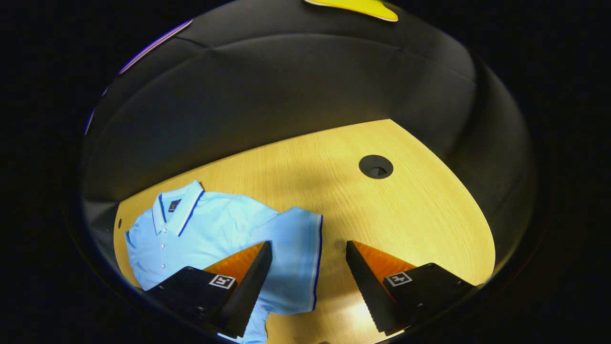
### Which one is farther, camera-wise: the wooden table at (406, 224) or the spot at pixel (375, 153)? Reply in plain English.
The spot at pixel (375, 153) is deeper.

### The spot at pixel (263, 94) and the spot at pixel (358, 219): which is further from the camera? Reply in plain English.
That's the spot at pixel (263, 94).

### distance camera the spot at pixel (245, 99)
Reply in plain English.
I'd say 187mm.

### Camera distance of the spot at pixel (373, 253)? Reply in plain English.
About 105mm.

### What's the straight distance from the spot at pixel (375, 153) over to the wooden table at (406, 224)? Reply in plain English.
138mm

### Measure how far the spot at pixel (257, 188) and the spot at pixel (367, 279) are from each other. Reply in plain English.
Best guess: 192mm.

